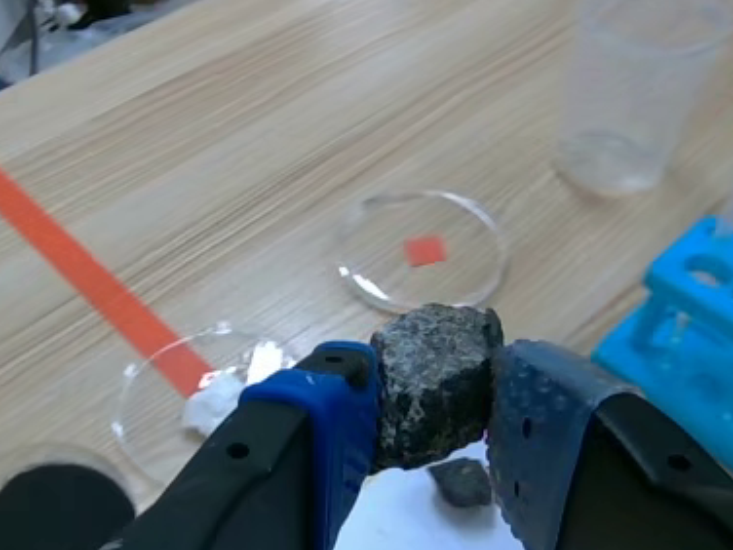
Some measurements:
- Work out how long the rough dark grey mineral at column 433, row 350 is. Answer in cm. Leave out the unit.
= 3.0
